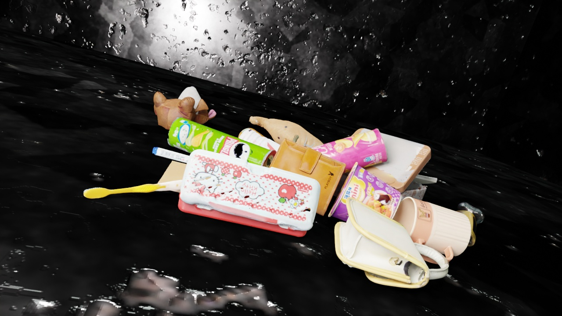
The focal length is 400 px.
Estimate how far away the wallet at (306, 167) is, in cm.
75.3
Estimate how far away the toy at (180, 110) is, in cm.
109.4
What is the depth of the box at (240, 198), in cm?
60.3
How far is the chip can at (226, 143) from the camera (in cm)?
85.5
